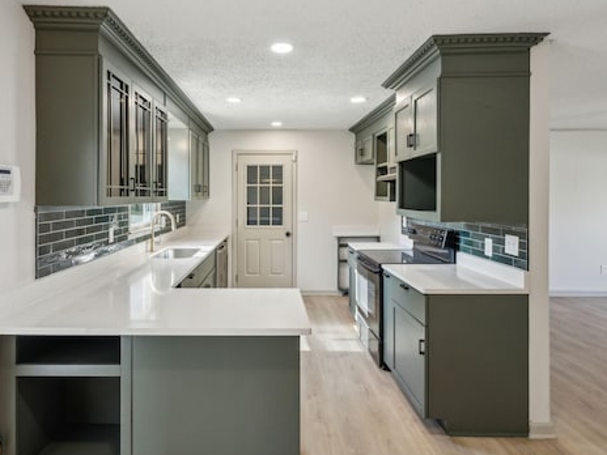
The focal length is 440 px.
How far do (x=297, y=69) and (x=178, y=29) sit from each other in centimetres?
102

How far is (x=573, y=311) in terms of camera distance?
5.67m

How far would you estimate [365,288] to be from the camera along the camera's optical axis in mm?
4088

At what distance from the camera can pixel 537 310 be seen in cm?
272

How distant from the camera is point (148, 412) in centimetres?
180

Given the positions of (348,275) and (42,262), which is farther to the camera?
(348,275)

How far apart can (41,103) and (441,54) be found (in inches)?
88.7

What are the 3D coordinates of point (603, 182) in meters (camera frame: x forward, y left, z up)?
(6.40, -4.11, 0.64)

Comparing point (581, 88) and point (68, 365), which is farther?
point (581, 88)

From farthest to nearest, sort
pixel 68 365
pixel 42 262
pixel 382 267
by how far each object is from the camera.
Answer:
pixel 382 267 > pixel 42 262 > pixel 68 365

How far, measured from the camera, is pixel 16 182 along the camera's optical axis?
1888 millimetres

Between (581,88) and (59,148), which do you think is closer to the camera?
(59,148)

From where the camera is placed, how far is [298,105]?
14.4 ft

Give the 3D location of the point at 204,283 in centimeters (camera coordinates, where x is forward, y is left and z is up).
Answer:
(392, 91, -50)

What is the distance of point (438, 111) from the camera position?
2.69m

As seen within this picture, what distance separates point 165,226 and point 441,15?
144 inches

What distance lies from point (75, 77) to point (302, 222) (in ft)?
14.2

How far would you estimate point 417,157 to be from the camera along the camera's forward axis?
125 inches

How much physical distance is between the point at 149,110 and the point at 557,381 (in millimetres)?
3693

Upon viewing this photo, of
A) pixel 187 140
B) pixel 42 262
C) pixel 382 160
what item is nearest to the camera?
pixel 42 262

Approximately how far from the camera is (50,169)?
2096 mm

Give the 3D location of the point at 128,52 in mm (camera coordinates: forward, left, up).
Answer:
(2470, 1040, 1038)

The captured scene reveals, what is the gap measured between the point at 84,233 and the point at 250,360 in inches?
60.3
